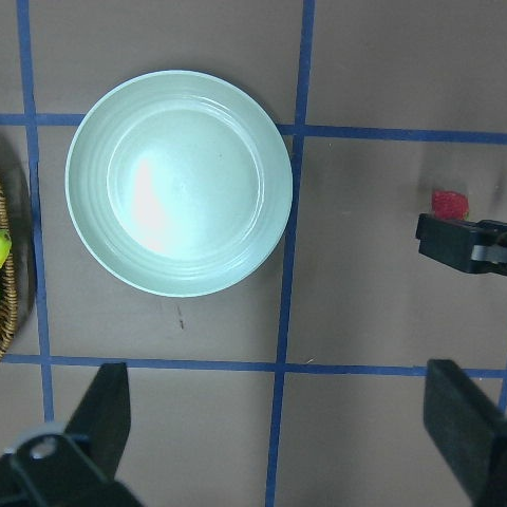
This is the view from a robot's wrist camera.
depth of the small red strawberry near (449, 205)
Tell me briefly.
Around 437 mm.
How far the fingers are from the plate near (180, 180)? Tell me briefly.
My estimate: 312 mm.
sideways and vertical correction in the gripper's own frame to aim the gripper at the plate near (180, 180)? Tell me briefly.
Shift 73 mm to the left and 43 mm up.
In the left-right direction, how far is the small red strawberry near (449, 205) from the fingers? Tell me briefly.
166 mm to the right, more or less.
